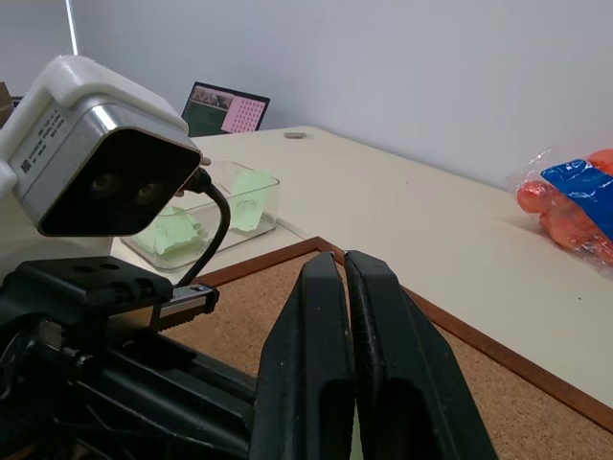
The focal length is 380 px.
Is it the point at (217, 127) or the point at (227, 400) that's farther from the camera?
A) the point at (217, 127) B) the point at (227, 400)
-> A
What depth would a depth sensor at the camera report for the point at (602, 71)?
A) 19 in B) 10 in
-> A
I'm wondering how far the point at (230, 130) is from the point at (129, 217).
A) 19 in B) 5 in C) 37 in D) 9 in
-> C
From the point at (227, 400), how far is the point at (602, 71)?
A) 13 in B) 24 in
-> B
